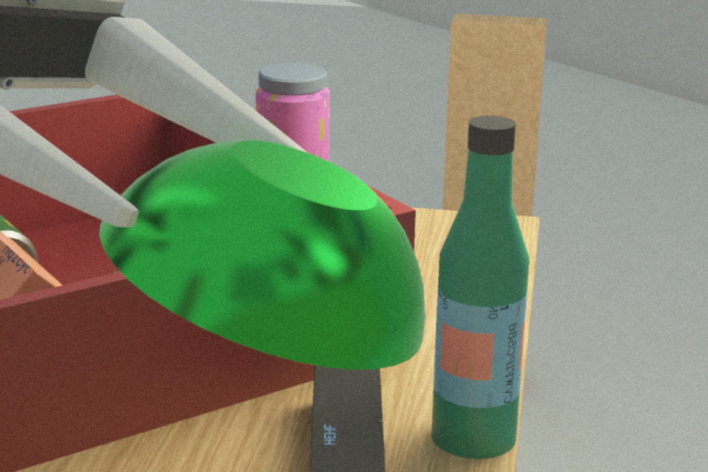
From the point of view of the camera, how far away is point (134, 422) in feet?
3.019

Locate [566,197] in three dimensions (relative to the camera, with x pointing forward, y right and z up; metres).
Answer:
(3.452, 0.557, 0.101)

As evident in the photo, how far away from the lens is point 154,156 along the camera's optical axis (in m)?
1.307

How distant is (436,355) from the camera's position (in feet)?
2.949

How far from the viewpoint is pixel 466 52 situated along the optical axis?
2258 mm

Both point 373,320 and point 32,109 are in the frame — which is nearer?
point 373,320

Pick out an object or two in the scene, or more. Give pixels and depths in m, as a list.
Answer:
- bottle [481, 304]: 0.858 m

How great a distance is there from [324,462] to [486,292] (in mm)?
151

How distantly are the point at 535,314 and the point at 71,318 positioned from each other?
6.617ft

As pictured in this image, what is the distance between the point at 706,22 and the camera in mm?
4175

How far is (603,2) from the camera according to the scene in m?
4.488

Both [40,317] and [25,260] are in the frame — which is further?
[25,260]

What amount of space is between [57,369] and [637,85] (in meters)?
3.811

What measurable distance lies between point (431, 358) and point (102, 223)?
2.418ft

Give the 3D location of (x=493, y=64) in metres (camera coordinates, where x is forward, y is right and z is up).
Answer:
(2.258, 0.238, 0.293)

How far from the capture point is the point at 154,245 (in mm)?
295

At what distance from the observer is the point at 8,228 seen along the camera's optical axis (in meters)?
1.094

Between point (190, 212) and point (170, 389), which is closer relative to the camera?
point (190, 212)
